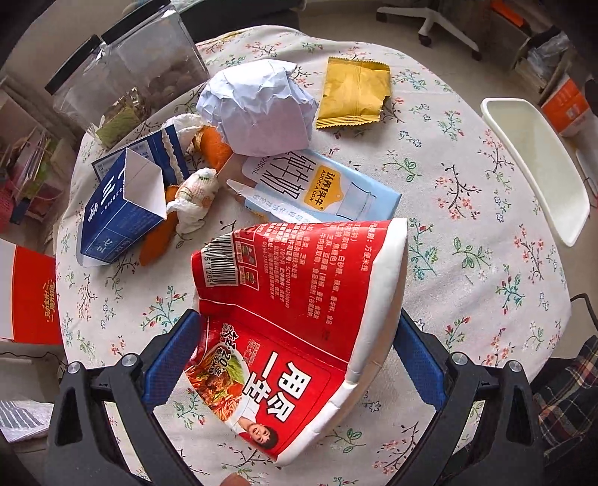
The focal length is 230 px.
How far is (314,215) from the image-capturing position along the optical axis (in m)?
0.143

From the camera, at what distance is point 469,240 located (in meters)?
0.145

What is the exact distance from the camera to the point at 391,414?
12.2 centimetres

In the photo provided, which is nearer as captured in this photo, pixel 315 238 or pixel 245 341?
pixel 315 238

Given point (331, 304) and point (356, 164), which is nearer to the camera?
point (331, 304)

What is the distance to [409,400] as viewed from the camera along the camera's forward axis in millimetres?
123

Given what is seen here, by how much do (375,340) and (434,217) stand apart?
131mm

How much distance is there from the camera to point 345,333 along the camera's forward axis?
2.99 inches

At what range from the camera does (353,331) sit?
74 millimetres

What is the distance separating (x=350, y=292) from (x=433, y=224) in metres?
0.125

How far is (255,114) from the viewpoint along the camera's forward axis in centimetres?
11.7

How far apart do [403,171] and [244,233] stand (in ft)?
0.476

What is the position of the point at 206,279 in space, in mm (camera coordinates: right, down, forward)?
(-41, 15, 102)

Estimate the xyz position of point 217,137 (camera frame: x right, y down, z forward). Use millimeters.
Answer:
(-67, -96, 177)

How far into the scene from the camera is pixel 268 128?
124 mm

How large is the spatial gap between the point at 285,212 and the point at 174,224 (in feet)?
0.331

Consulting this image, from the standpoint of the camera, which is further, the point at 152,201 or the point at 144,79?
the point at 144,79
